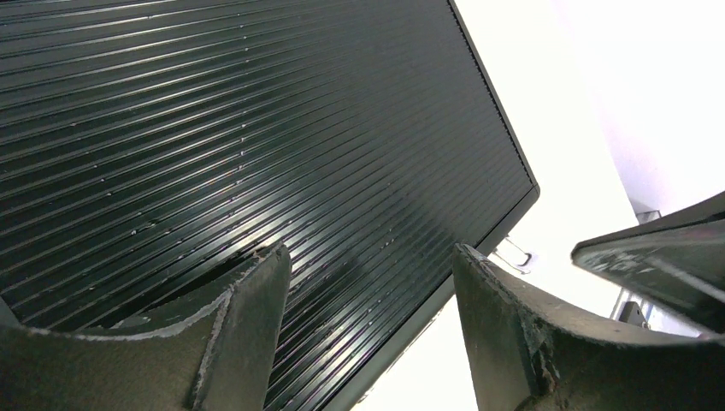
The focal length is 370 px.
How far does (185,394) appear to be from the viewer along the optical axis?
68 mm

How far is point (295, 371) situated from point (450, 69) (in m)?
0.195

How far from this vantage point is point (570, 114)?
18.51 inches

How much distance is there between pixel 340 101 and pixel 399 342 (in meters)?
0.121

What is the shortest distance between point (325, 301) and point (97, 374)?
0.369ft

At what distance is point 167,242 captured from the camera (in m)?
0.129

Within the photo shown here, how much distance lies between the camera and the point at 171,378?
0.064 m

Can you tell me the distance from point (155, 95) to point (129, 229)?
5.0cm

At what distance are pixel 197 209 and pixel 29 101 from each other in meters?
0.058

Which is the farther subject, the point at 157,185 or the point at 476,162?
the point at 476,162

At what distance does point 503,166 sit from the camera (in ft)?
0.827

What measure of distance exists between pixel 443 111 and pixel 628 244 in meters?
0.128

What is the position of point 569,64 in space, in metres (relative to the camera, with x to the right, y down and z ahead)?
(0.271, -0.189, 0.492)

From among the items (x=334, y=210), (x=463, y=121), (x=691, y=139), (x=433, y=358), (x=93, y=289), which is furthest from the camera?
(x=691, y=139)

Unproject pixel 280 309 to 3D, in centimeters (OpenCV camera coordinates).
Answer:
(-3.3, 3.9, 14.0)

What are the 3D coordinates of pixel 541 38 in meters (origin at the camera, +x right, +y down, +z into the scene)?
(0.217, -0.208, 0.458)

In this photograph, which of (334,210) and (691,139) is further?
(691,139)

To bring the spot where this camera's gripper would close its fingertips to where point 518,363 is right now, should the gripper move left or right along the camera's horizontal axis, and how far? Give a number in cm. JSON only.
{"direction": "right", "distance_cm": 3.5}

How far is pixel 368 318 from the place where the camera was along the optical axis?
17.0 cm

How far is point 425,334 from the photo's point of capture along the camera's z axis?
0.889 ft

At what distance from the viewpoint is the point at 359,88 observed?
19.1cm

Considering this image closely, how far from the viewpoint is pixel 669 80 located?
1.670 feet

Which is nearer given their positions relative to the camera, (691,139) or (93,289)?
(93,289)

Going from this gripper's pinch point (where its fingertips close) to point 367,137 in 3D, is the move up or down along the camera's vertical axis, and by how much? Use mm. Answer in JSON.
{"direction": "up", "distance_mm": 54}

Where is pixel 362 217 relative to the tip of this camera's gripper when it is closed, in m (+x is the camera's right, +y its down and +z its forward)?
(-0.003, -0.013, 0.029)

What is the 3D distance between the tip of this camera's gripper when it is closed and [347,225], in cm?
2.7

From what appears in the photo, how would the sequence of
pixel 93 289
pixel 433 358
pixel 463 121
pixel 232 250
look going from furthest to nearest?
pixel 433 358
pixel 463 121
pixel 232 250
pixel 93 289
